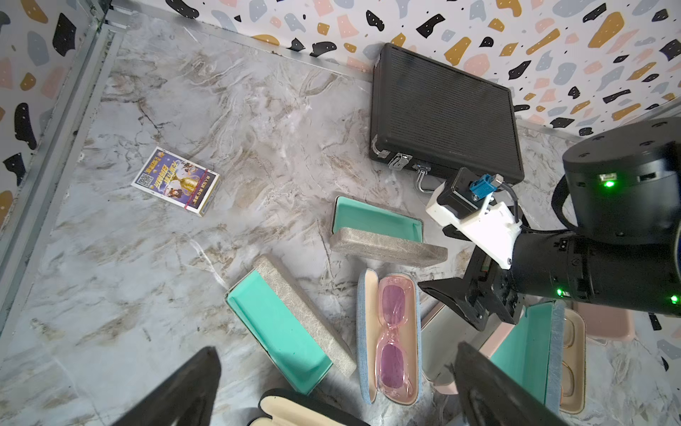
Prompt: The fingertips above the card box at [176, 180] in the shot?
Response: No.

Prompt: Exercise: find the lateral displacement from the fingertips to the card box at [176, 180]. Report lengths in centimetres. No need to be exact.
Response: 21 cm to the left, more or less.

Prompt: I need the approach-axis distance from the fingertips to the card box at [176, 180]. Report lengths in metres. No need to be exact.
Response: 0.25 m along the approach axis.

